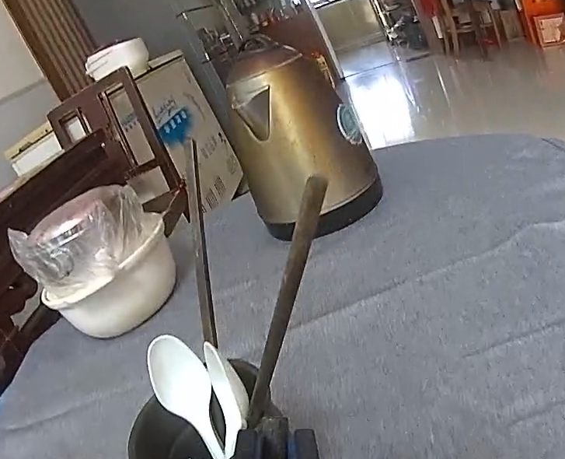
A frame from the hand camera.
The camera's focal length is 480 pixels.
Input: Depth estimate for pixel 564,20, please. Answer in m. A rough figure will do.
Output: 3.1 m
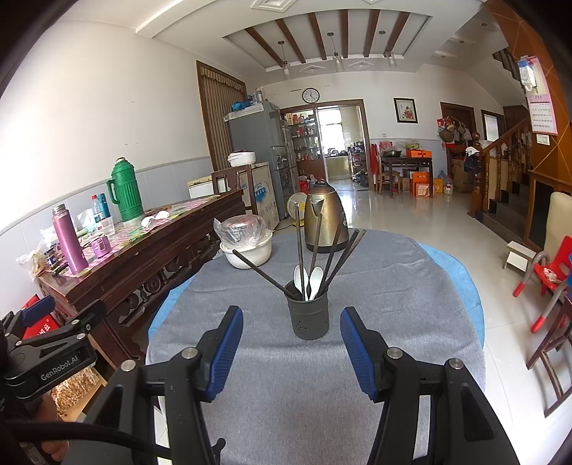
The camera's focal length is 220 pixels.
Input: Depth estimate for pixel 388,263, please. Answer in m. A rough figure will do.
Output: 0.6 m
